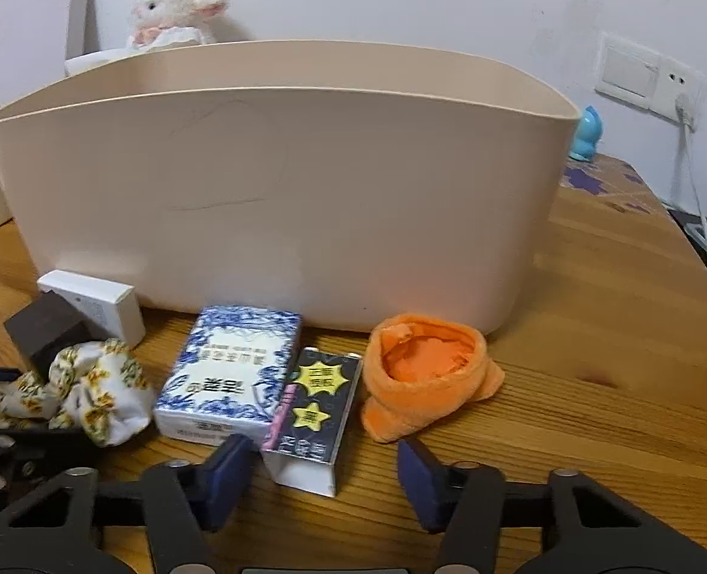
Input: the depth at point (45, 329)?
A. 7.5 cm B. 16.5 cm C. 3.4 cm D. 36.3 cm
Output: B
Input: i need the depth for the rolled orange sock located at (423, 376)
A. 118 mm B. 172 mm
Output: B
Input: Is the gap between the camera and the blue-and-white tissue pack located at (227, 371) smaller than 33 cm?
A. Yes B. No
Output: A
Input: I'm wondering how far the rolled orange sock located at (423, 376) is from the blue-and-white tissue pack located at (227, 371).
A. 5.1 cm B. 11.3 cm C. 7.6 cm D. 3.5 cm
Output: C
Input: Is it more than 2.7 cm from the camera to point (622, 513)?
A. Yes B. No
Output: A
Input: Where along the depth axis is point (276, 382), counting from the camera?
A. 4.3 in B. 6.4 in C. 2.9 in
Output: B
